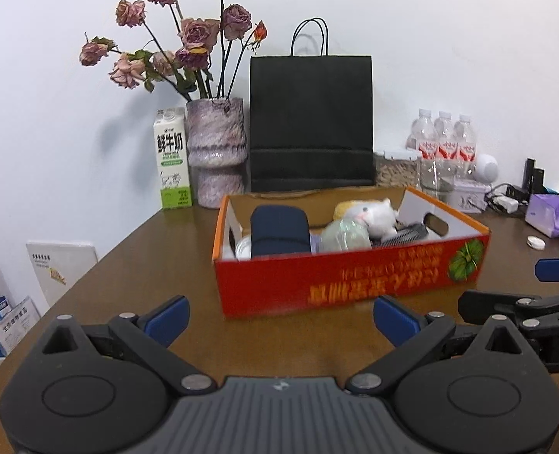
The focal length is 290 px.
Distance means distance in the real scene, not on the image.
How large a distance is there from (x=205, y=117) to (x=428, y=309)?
517 mm

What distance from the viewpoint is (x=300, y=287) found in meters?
0.273

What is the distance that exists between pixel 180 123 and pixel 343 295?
51.2 centimetres

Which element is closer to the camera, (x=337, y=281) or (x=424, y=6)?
(x=337, y=281)

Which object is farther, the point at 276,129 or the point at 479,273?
the point at 276,129

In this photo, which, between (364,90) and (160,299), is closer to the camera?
(160,299)

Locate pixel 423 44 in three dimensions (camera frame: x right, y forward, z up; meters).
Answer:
(0.361, 0.554, 0.457)

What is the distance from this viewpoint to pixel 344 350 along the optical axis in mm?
236

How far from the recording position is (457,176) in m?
0.610

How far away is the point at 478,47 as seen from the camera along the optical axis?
529mm

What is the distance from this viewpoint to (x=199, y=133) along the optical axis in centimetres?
56.2

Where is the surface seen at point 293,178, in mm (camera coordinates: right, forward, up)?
(28, 595, 100)

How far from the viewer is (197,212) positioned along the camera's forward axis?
0.611 meters

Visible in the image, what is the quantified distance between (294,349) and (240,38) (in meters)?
0.520

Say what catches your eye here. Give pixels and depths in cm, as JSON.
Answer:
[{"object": "black paper bag", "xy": [311, 122], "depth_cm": 55.6}, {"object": "pale translucent ball", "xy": [345, 234], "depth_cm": 32.3}, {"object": "white plush toy", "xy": [379, 214], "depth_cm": 36.2}, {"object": "table", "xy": [137, 261], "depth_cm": 40.4}, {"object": "navy roll", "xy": [279, 230], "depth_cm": 34.1}, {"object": "red cardboard box", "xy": [362, 280], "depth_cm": 28.0}]

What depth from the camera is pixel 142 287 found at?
13.26 inches

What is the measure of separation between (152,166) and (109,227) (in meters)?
0.261

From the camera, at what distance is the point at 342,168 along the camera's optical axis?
1.902 ft
